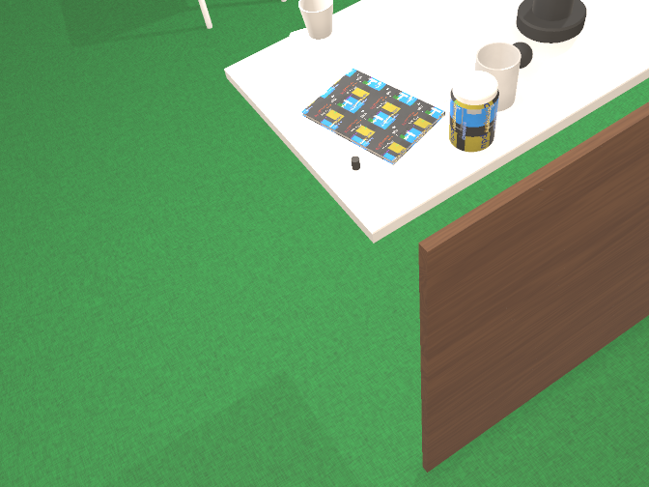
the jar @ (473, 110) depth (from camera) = 4 ft
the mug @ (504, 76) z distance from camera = 4 ft
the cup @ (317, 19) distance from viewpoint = 5 ft
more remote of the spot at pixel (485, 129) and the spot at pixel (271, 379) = the spot at pixel (271, 379)
